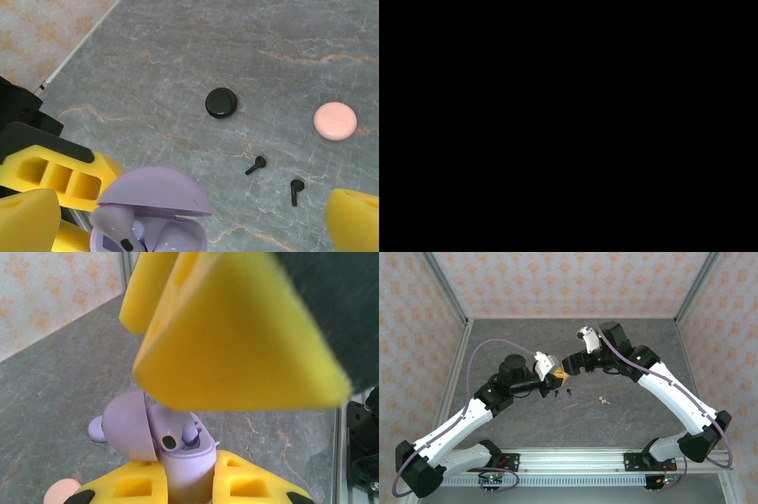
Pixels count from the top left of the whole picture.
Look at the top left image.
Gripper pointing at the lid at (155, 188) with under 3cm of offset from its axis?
yep
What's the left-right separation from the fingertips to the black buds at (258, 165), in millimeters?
Estimate: 89mm to the right.
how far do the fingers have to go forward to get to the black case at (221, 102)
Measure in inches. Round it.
12in more.
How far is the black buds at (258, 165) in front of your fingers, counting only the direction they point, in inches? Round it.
9in in the pointing direction.
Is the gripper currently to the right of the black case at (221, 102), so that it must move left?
nope
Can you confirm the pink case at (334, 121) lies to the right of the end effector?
yep
